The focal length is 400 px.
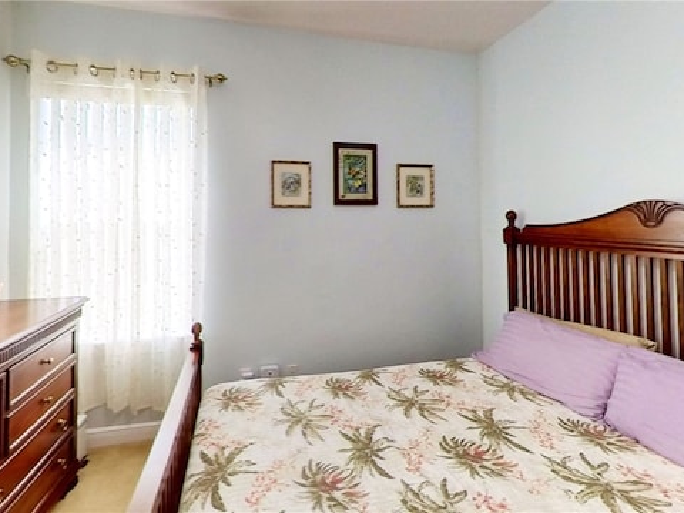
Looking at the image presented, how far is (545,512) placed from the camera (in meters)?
1.09

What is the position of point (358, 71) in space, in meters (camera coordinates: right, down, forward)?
(0.10, -1.25, 2.72)

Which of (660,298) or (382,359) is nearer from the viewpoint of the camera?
(660,298)

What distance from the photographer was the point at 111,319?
219cm

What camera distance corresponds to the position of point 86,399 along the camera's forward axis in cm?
220

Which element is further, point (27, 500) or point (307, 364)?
point (307, 364)

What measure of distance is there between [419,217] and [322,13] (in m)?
1.45

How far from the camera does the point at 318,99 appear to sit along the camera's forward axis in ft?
8.63

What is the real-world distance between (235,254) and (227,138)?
729mm

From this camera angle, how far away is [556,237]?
7.64 ft

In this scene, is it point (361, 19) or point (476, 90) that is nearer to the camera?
point (361, 19)

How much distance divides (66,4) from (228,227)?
1.57 m

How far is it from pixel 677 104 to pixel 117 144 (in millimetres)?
2730

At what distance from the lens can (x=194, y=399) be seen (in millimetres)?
1607

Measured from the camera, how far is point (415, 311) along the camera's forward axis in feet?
9.51

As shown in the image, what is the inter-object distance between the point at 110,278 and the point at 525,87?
2776 millimetres

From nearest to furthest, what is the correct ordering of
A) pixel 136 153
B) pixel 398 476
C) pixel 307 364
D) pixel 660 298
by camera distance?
1. pixel 398 476
2. pixel 660 298
3. pixel 136 153
4. pixel 307 364

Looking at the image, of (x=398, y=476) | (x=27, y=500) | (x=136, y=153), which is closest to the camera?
(x=398, y=476)

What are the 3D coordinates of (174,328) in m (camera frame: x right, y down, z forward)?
(-1.03, 0.44, 2.35)

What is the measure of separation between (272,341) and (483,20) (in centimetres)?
241

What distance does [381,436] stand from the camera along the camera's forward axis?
1.46 metres

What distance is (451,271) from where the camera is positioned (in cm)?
298

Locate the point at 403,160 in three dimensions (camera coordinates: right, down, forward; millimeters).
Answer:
(420, -673, 2848)
